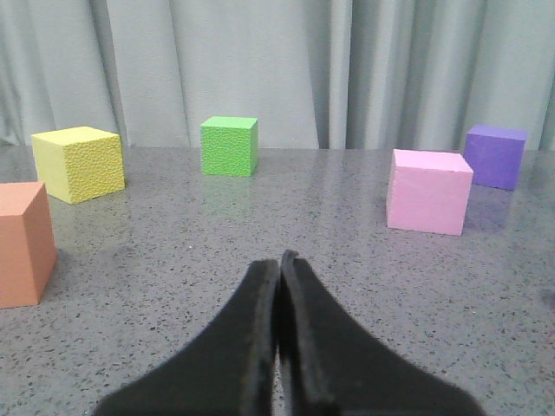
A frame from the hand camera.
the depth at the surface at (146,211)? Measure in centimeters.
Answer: Roughly 40.7 cm from the viewpoint.
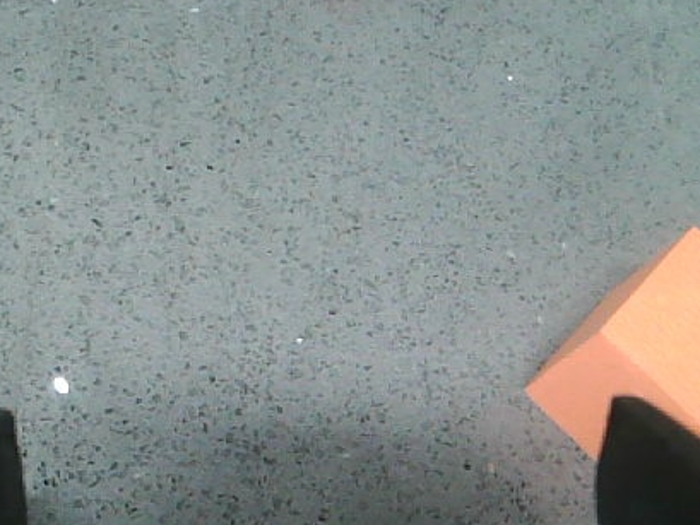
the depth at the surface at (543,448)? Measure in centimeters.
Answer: Roughly 31.3 cm from the viewpoint.
